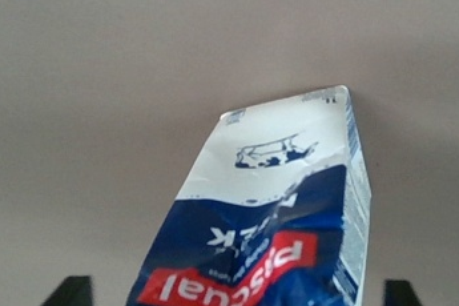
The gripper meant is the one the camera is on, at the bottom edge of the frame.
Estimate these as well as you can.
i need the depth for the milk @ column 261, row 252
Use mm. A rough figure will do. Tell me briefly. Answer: About 154 millimetres from the camera.
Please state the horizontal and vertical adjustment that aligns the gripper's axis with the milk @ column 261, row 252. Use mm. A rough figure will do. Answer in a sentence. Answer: Adjust 6 millimetres to the right and 17 millimetres up.
